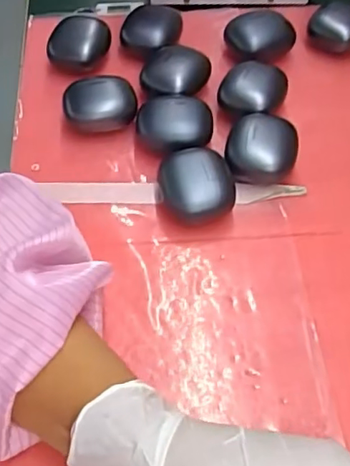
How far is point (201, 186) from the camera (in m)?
0.370
